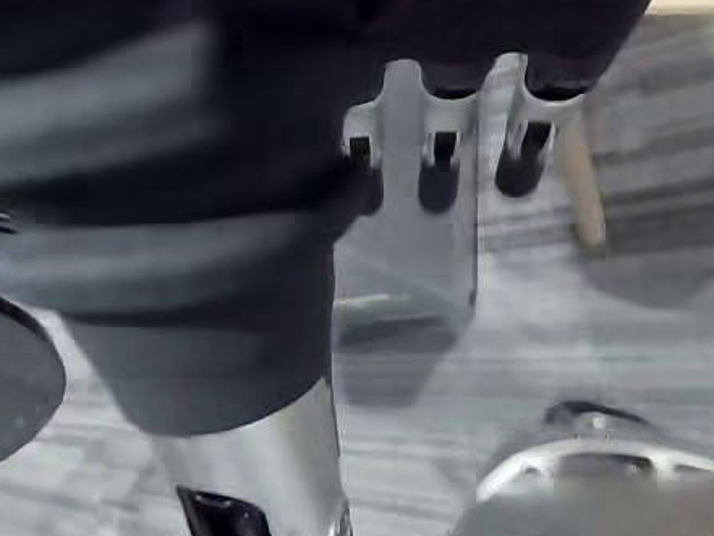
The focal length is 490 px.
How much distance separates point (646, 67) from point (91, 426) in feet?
3.914

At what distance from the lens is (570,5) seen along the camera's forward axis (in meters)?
0.069

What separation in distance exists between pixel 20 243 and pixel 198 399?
0.079 ft

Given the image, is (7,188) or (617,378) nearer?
(7,188)

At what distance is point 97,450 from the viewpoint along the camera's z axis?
1033 mm

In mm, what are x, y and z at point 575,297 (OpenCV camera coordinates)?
(263, 35, 574)

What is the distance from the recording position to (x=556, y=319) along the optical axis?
580 mm

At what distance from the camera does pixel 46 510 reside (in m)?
1.086

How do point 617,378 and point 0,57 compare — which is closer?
point 0,57

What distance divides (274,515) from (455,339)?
60.9 cm

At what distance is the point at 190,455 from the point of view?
5.7 centimetres

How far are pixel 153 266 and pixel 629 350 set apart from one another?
0.584m

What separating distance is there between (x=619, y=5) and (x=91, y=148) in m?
0.071

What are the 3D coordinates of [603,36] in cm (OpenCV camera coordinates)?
(3.8, -3.5, 7.7)

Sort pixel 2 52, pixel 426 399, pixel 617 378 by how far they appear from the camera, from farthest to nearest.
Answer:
1. pixel 426 399
2. pixel 617 378
3. pixel 2 52

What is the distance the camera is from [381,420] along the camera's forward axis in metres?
0.681

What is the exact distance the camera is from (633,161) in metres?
0.577

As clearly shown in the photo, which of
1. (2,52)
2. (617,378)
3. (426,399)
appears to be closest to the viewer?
(2,52)

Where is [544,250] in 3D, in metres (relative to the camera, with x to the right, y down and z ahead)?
(0.237, -0.022, 0.610)

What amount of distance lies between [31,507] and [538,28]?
4.716ft

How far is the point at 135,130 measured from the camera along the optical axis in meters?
0.046

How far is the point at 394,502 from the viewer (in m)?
0.638

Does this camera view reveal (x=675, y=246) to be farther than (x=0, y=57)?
Yes
